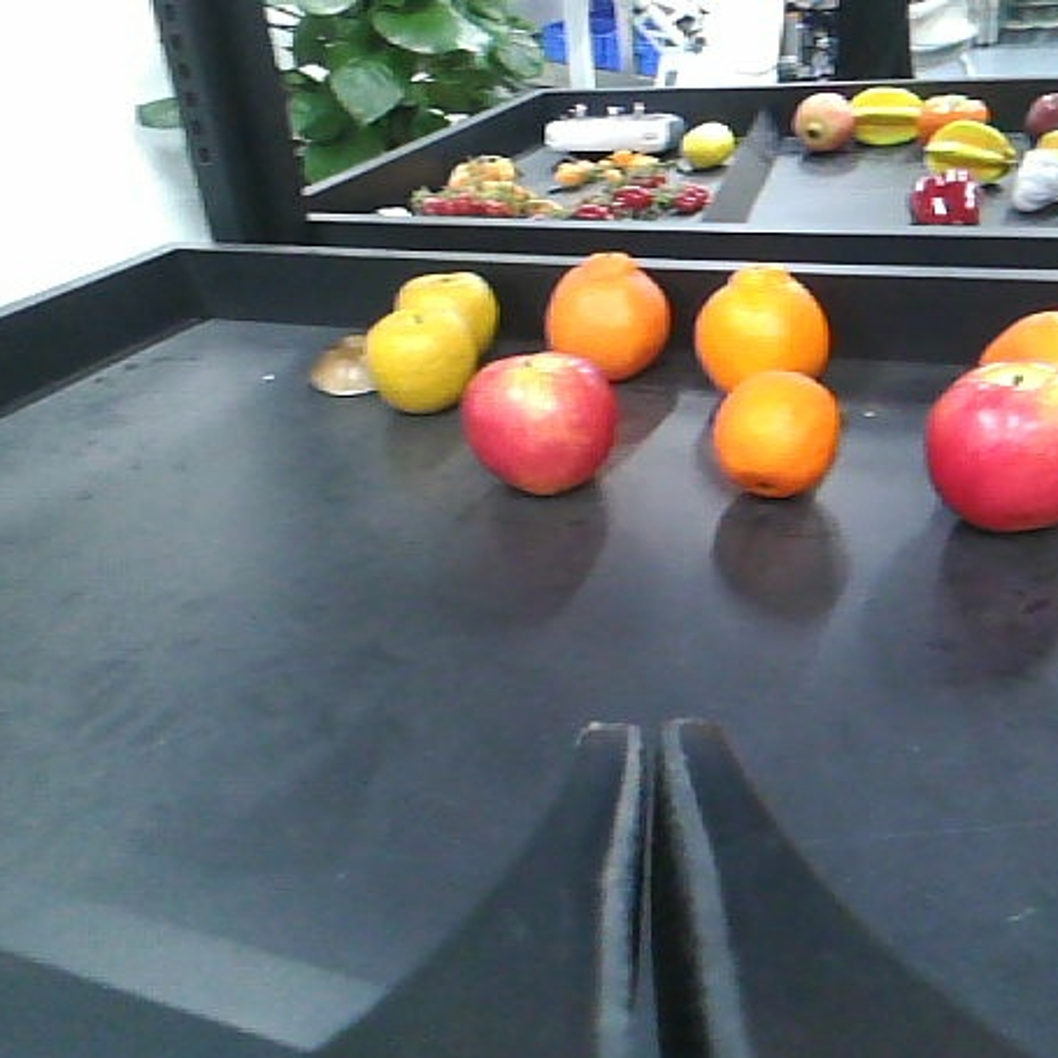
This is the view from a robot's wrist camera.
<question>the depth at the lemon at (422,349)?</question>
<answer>about 85.5cm</answer>
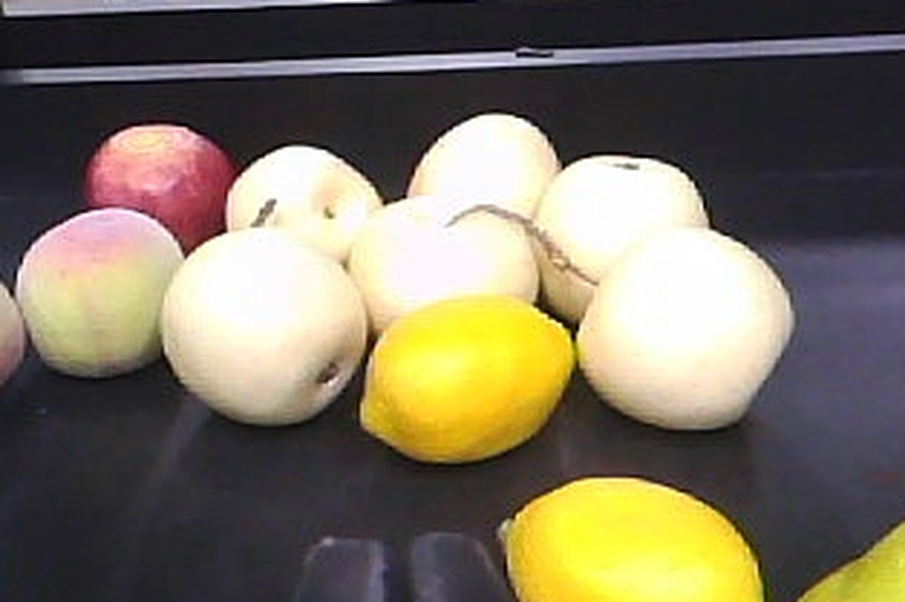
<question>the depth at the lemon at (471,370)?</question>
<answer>about 54.8cm</answer>
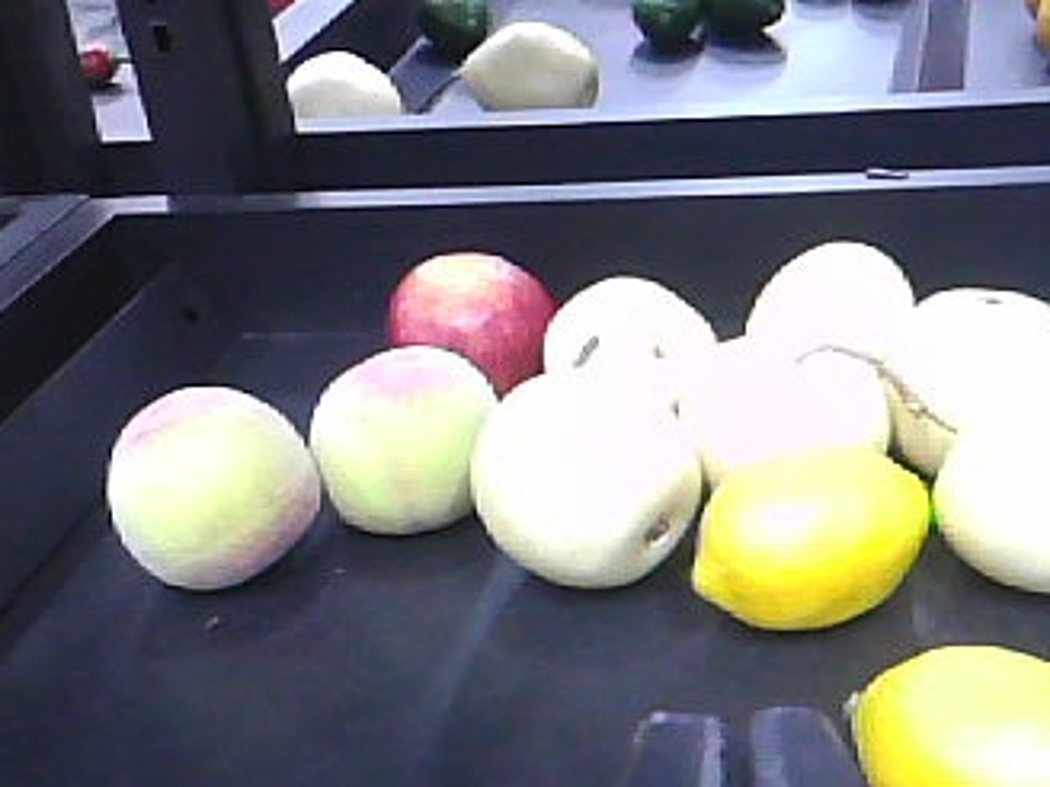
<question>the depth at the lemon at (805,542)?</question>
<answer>about 54.9cm</answer>
